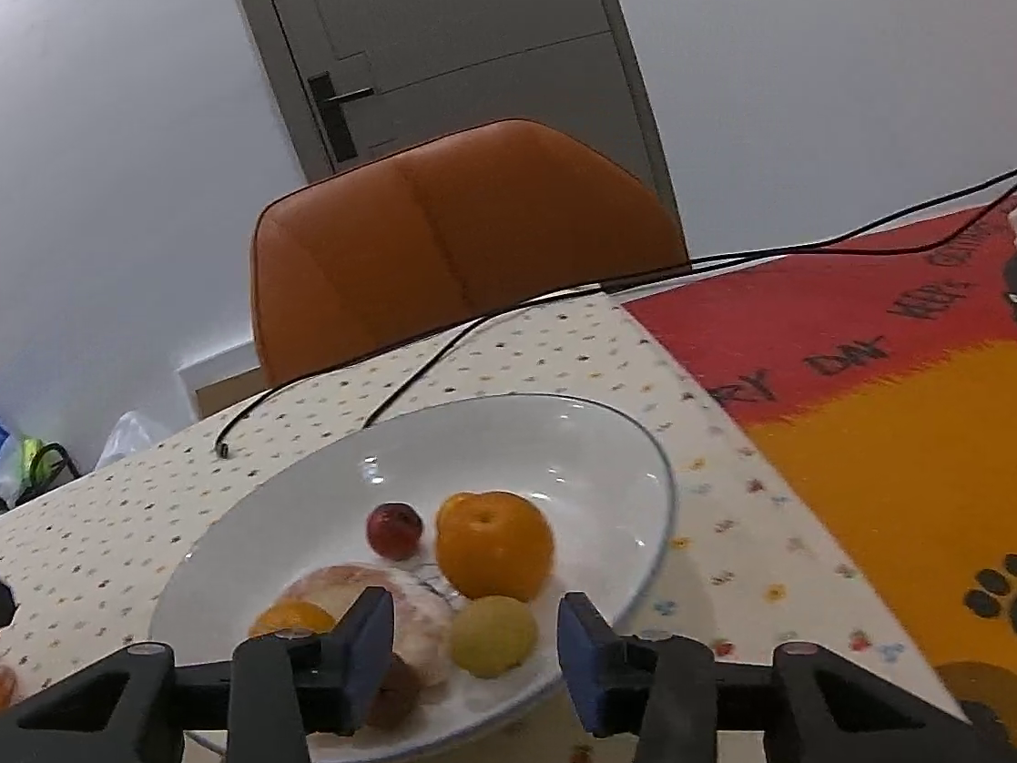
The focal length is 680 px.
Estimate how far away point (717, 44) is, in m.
1.072
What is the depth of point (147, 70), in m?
1.378
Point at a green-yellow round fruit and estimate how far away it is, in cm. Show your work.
Location: (495, 631)
Endpoints: (450, 656), (533, 615)
Apparent size = √((533 - 450)² + (656 - 615)²) = 93 px
Physical size ≈ 2.9 cm
Depth = focal length · physical size / apparent size = 680 · 2.9 / 93 = 21.2 cm
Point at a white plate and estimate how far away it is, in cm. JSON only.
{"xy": [601, 483], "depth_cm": 25.9}
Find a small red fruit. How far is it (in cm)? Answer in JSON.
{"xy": [394, 529], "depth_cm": 27.7}
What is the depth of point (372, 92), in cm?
147.0
